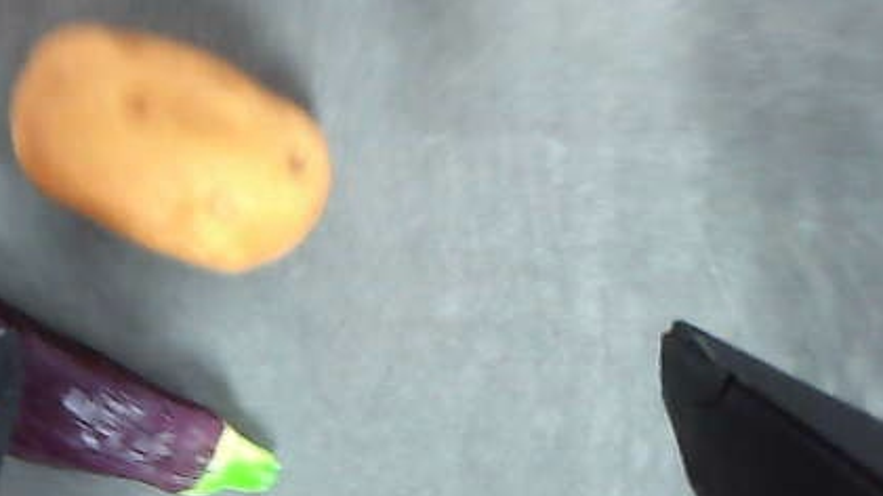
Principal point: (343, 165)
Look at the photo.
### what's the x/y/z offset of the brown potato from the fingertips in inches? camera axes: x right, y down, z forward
(-2.2, -1.5, 4.8)

